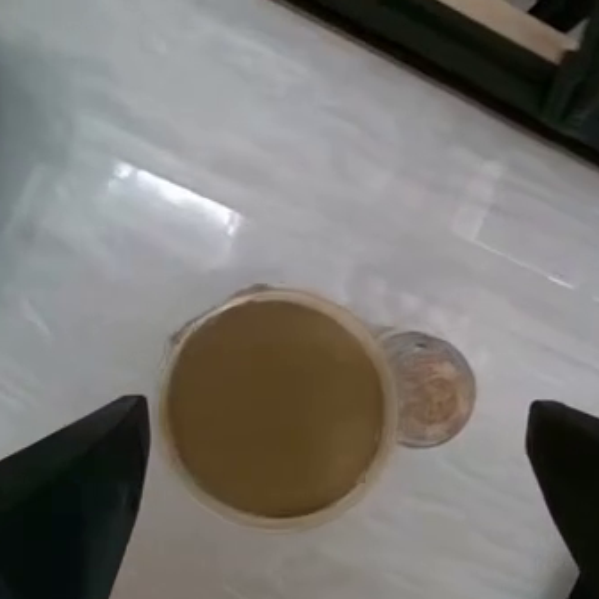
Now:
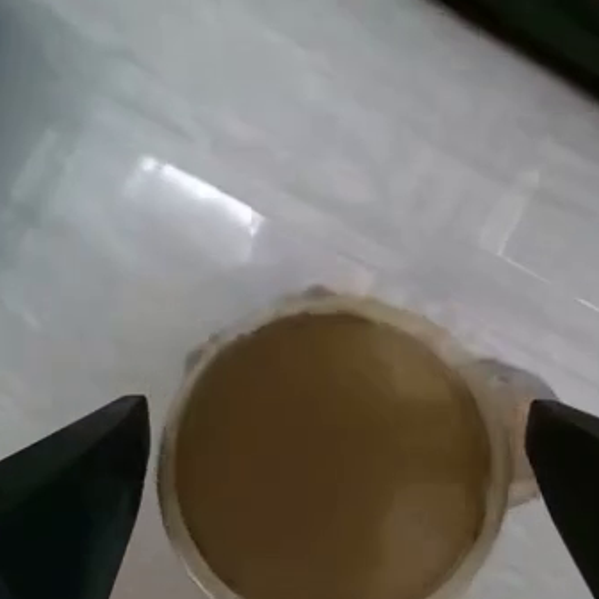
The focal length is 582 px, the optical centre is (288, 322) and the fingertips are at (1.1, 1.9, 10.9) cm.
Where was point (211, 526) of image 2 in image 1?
[196, 453]
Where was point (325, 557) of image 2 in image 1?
[279, 469]
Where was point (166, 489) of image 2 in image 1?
[163, 434]
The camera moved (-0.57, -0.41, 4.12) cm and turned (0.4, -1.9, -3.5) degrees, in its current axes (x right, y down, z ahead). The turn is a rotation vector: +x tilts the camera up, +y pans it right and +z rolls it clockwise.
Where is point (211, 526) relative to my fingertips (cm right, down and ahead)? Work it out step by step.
In image 1: (196, 453)
Lens distortion: small
Without the rotation = (196, 453) rotated by (-0.4, 1.9, 3.5) degrees = (208, 451)
Parallax in y = 451 − 526 = -75 px
Pixels from centre = 451 − 322 = 129 px
Depth = (focal length × move down − pixels from centre × move ahead) / parallax = (582 × (-0.41) − 129 × 4.12) / (-75) = (-238.62 − 531.48) / (-75) = -770.1 / (-75) = 10.3 cm
Right of the camera = (x − centre x) × depth / focal length = (211 − 288) × 10.3 / 582 = -1.4 cm
Down from the camera = (y − centre y) × depth / focal length = (526 − 322) × 10.3 / 582 = 3.6 cm
From the fingertips = (right, down, depth) − fingertips = (-1.4, 3.6, 10.3) − (1.1, 1.9, 10.9) = (-2.5, 1.7, -0.6) cm
Would closing now pinch that exact spot? maybe
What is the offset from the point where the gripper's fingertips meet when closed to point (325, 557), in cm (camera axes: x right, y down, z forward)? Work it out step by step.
In image 1: (279, 469)
Lens distortion: small
Without the rotation = (279, 469) rotated by (-0.4, 1.9, 3.5) degrees = (289, 473)
Parallax in y = 473 − 557 = -84 px
Pixels from centre = 473 − 322 = 151 px
Depth = (focal length × move down − pixels from centre × move ahead) / parallax = (582 × (-0.41) − 151 × 4.12) / (-84) = (-238.62 − 622.12) / (-84) = -860.74 / (-84) = 10.2 cm
Right of the camera = (x − centre x) × depth / focal length = (325 − 288) × 10.2 / 582 = 0.6 cm
Down from the camera = (y − centre y) × depth / focal length = (557 − 322) × 10.2 / 582 = 4.1 cm
From the fingertips = (right, down, depth) − fingertips = (0.6, 4.1, 10.2) − (1.1, 1.9, 10.9) = (-0.5, 2.2, -0.7) cm
Would closing now pinch that exact spot? no
